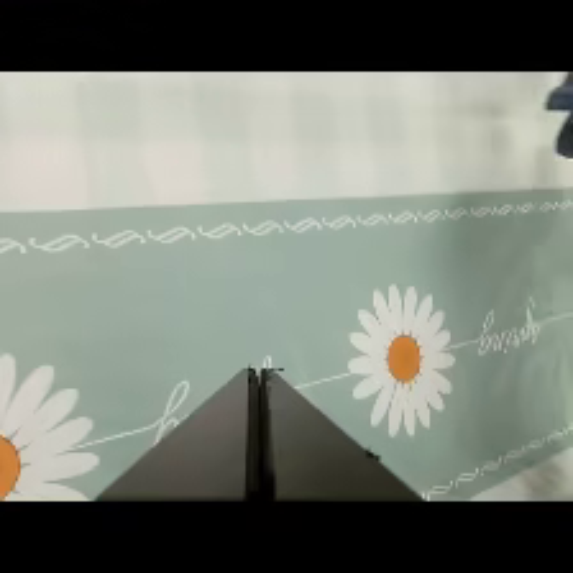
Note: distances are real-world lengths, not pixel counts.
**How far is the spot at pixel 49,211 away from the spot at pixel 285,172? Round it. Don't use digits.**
seventeen centimetres

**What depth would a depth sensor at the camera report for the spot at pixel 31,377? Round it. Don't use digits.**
thirty-three centimetres

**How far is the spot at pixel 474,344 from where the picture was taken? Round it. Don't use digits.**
fifty-four centimetres

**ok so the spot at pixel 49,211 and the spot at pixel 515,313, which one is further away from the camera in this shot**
the spot at pixel 515,313

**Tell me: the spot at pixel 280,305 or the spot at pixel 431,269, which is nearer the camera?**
the spot at pixel 280,305

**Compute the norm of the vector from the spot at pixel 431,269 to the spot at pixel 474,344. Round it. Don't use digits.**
eight centimetres

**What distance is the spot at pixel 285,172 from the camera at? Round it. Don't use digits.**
forty-four centimetres

